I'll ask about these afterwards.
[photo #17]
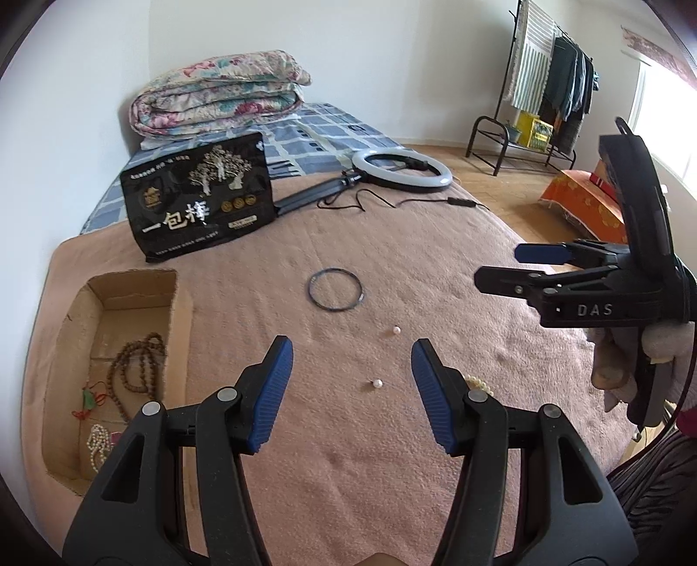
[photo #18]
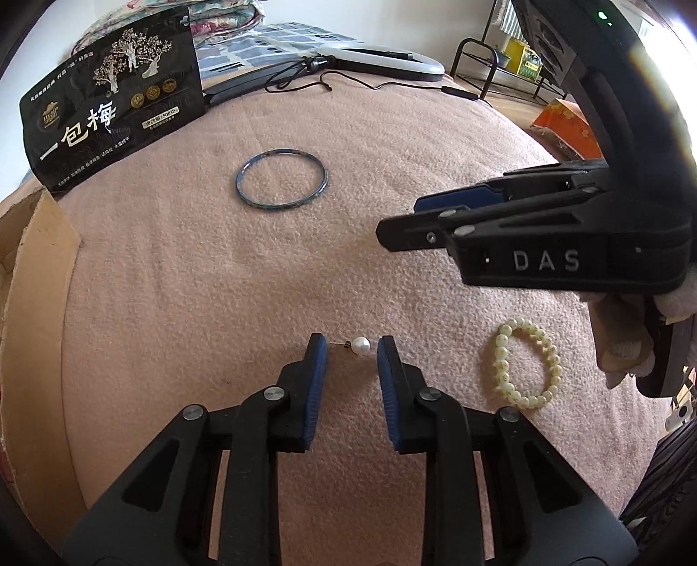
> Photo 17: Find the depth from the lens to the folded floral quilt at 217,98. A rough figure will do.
78 cm
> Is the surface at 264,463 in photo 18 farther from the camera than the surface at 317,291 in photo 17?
no
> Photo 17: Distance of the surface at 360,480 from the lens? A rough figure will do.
19 cm
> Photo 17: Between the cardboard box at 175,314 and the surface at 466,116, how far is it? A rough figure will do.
236 cm
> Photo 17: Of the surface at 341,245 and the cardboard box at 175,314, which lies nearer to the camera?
the cardboard box at 175,314
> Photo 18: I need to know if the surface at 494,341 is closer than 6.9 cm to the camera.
no
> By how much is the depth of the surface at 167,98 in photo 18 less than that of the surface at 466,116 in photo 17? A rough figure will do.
159 cm
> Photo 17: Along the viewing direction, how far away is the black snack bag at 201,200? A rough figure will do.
35 cm
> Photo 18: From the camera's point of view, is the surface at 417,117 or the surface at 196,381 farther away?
the surface at 417,117
